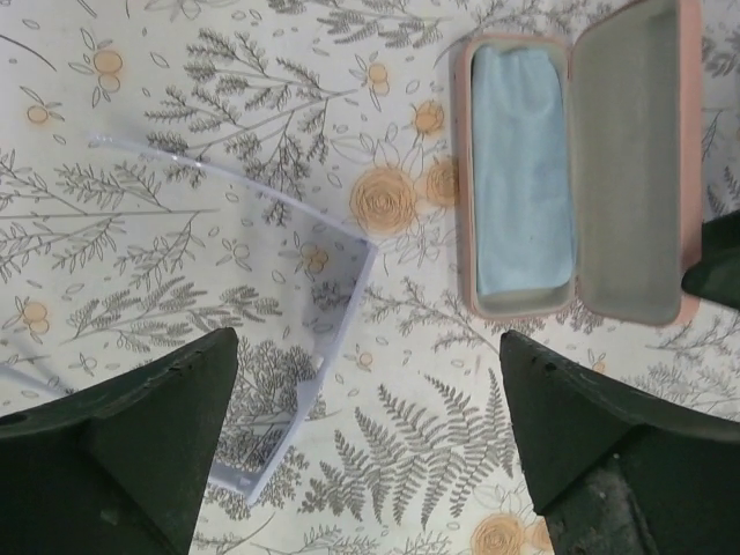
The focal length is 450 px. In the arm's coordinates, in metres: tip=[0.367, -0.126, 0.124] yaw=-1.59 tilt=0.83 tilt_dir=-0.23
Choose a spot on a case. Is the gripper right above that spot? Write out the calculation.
Case: at (630, 74)
Going straight down, the gripper lands at: (322, 303)
Gap right in the picture ≈ 0.151 m
Gap up in the picture ≈ 0.124 m
Picture right, in the arm's axes = (cos(yaw), sin(yaw)) = (cos(-1.59), sin(-1.59)) = (-0.019, -1.000)
Picture up, in the arm's axes = (-sin(yaw), cos(yaw)) = (1.000, -0.019)
Move = gap right × picture right + gap up × picture up = 0.151 × (-0.019, -1.000) + 0.124 × (1.000, -0.019) = (0.121, -0.153) m
New position = tip + move = (0.367, -0.126) + (0.121, -0.153) = (0.488, -0.279) m
Distance to move = √(0.121² + (-0.153)²) = 0.195 m
Lined up (within 0.02 m)? 0.195 ≥ 0.02, so no
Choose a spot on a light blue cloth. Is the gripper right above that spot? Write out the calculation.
Light blue cloth: at (525, 242)
Going straight down, the gripper lands at: (322, 303)
Gap right in the picture ≈ 0.126 m
Gap up in the picture ≈ 0.037 m
Picture right, in the arm's axes = (cos(yaw), sin(yaw)) = (cos(-1.59), sin(-1.59)) = (-0.019, -1.000)
Picture up, in the arm's axes = (-sin(yaw), cos(yaw)) = (1.000, -0.019)
Move = gap right × picture right + gap up × picture up = 0.126 × (-0.019, -1.000) + 0.037 × (1.000, -0.019) = (0.035, -0.127) m
New position = tip + move = (0.367, -0.126) + (0.035, -0.127) = (0.402, -0.253) m
Distance to move = √(0.035² + (-0.127)²) = 0.132 m
Lined up (within 0.02 m)? 0.132 ≥ 0.02, so no
